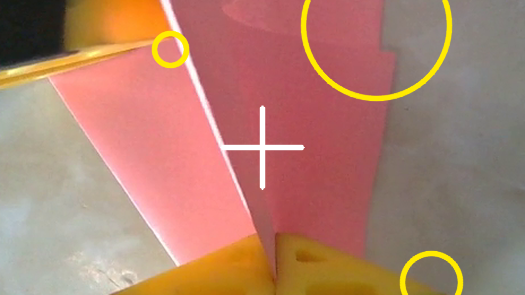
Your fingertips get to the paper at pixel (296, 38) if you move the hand 0.5 cm right, 3.8 cm up and 3.0 cm forward.
